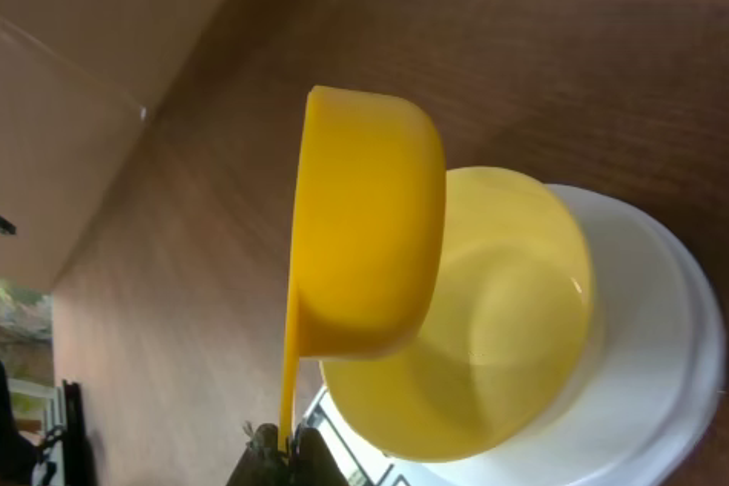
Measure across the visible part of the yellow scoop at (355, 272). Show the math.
True size ≈ 3.0 cm
Opposite edges: (290, 267), (434, 279)
Size in the image = √((434 − 290)² + (279 − 267)²) = 144 px
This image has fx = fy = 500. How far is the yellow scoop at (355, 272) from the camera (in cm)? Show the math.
Distance = focal length × true size / size in the image = 500 × 3.0 / 144 = 10.4 cm
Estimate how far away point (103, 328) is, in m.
0.671
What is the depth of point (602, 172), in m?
0.253
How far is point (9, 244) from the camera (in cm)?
88.3
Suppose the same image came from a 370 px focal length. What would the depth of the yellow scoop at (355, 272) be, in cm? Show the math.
Distance = focal length × true size / size in the image = 370 × 3.0 / 144 = 7.7 cm
